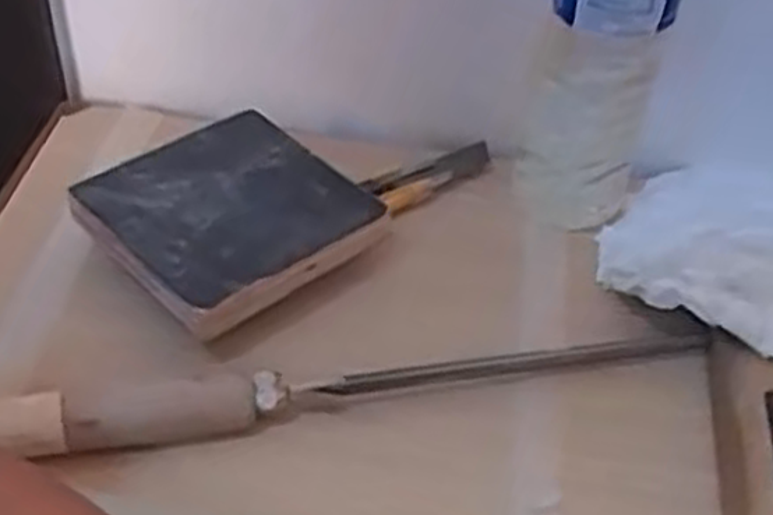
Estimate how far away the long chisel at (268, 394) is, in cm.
46.3
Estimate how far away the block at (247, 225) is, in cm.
51.3
